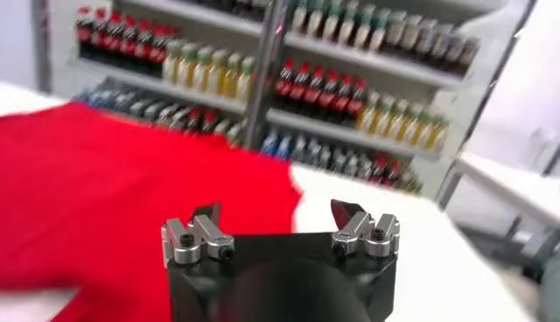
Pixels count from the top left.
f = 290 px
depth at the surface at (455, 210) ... 190.1 centimetres.
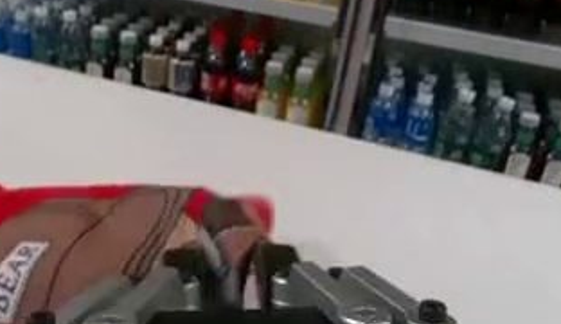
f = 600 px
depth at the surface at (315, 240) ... 36.7 centimetres.
